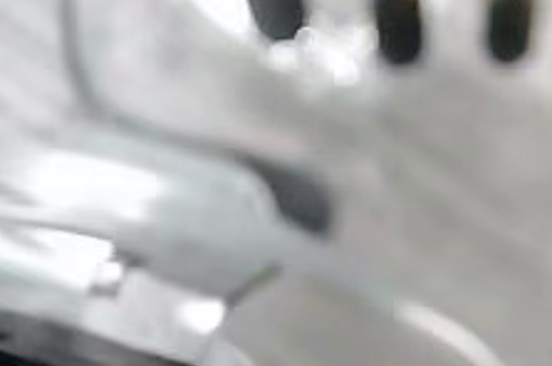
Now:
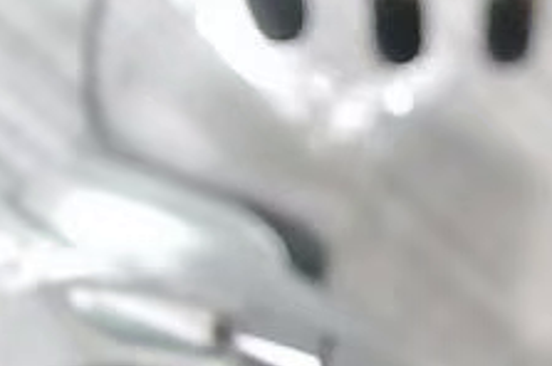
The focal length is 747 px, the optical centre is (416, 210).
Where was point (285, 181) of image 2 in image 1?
[282, 132]
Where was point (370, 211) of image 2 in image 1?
[371, 154]
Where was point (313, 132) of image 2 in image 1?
[304, 79]
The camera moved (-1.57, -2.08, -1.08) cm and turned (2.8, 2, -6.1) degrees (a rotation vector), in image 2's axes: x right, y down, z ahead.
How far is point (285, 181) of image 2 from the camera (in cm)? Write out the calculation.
Match in image 1: (282, 132)
Lens distortion: small
Without the rotation = (282, 132) rotated by (-2.8, -2, 6.1) degrees = (263, 153)
Parallax in y = 153 - 181 = -28 px
Pixels from centre = 153 - 210 = -57 px
Depth = (focal length * move down - pixels from centre * move ahead) / parallax = (747 * (-2.08) - (-57) * (-1.08)) / (-28) = (-1553.76 - 61.56) / (-28) = -1615.32 / (-28) = 57.7 cm
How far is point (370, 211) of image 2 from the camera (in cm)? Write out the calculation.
Match in image 1: (371, 154)
Lens distortion: small
Without the rotation = (371, 154) rotated by (-2.8, -2, 6.1) degrees = (349, 185)
Parallax in y = 185 - 211 = -26 px
Pixels from centre = 185 - 210 = -25 px
Depth = (focal length * move down - pixels from centre * move ahead) / parallax = (747 * (-2.08) - (-25) * (-1.08)) / (-26) = (-1553.76 - 27) / (-26) = -1580.76 / (-26) = 60.8 cm
